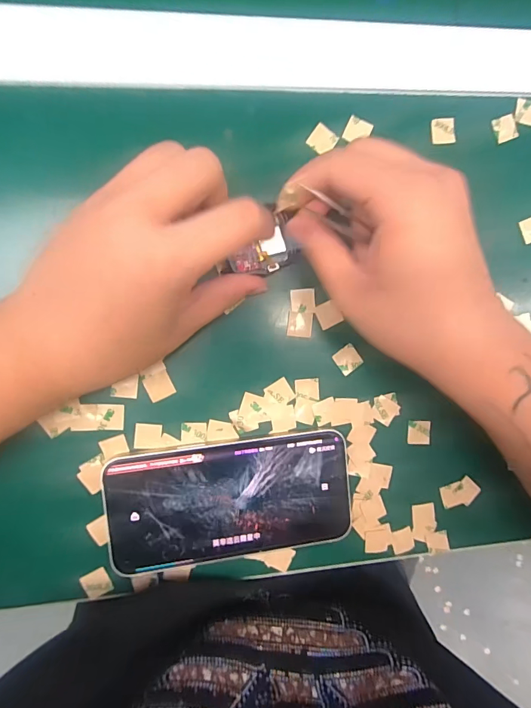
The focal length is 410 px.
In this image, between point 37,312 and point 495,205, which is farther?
point 495,205

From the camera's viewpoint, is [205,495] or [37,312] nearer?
[37,312]

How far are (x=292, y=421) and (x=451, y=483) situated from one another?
4.62 inches

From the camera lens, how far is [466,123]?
258 mm

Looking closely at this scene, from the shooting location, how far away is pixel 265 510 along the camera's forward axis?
0.811 ft

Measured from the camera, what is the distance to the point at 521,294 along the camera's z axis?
0.272 meters

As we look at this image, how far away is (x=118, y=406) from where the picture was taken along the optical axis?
241 millimetres

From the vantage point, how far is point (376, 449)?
262 mm

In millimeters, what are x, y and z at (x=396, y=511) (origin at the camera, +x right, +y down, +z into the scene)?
(86, 103, 267)

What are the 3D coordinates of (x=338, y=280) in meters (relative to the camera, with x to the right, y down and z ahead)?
(0.037, -0.038, 0.208)

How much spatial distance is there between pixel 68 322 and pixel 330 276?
0.127 meters

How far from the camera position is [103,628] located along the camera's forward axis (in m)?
0.204

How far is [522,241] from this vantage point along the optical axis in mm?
268

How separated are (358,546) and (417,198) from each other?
0.213 metres

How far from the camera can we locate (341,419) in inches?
10.15

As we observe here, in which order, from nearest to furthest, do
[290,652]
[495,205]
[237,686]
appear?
[237,686], [290,652], [495,205]

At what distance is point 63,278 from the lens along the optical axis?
177 millimetres

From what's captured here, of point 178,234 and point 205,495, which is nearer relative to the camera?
point 178,234

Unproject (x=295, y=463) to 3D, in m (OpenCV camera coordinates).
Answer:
(0.018, 0.067, 0.249)

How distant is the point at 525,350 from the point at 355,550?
6.34 inches

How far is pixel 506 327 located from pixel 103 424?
22.4 cm

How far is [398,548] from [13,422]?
241mm

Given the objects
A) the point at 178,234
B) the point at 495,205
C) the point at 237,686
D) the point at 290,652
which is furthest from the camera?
the point at 495,205
